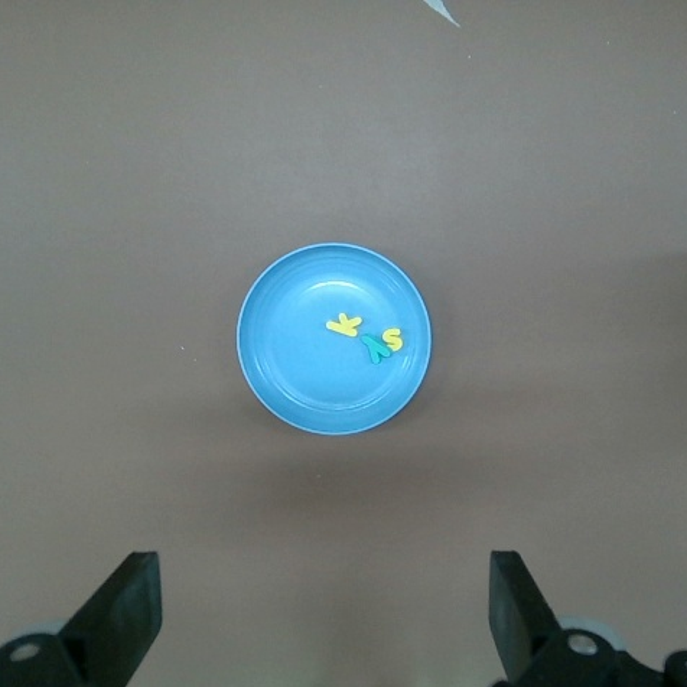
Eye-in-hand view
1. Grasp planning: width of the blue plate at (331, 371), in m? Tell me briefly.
roughly 0.197 metres
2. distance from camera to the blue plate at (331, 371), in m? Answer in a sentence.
The camera is 0.589 metres from the blue plate at (331, 371).
